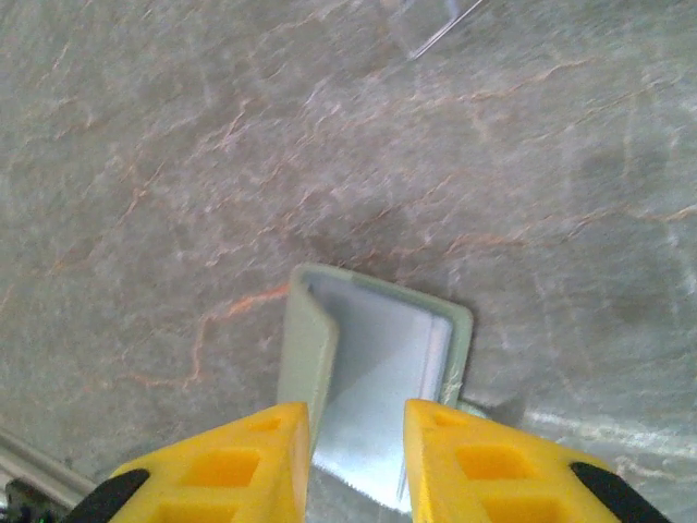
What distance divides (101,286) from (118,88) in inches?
5.46

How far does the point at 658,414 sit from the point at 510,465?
11.0cm

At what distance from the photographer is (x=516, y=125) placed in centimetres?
15.4

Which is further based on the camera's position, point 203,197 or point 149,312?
point 149,312

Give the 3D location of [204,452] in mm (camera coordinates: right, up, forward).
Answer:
(-25, -32, 70)

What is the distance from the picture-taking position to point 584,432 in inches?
6.20

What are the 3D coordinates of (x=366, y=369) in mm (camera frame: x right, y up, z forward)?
(6, -50, 191)

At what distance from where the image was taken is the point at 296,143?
20.4cm

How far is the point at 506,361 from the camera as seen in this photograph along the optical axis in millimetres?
168

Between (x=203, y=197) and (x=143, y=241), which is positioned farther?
(x=143, y=241)

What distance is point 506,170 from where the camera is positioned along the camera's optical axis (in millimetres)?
158

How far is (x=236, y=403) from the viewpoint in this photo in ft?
0.830

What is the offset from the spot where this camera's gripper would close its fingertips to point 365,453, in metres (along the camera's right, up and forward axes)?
(0.005, -0.056, 0.105)

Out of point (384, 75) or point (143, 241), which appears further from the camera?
point (143, 241)

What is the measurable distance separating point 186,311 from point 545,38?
0.767ft

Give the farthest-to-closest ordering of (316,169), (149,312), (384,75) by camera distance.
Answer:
(149,312) > (316,169) > (384,75)

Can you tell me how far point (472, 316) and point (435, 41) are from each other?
4.28 inches

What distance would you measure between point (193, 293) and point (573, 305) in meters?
0.206

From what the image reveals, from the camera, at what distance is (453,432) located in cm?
7.4

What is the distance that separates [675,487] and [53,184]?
40.6 cm

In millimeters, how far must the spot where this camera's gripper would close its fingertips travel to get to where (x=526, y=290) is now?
97

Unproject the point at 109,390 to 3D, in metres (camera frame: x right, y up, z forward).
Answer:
(-0.188, -0.102, 0.326)

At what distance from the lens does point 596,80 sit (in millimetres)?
139

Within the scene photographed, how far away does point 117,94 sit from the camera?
0.880 feet

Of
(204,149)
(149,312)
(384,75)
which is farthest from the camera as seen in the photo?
(149,312)

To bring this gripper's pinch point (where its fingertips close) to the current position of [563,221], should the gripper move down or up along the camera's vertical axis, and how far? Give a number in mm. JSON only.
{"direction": "up", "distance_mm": 48}

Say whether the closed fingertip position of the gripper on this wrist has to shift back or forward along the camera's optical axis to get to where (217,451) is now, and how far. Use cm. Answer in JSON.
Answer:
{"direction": "back", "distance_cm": 2.2}
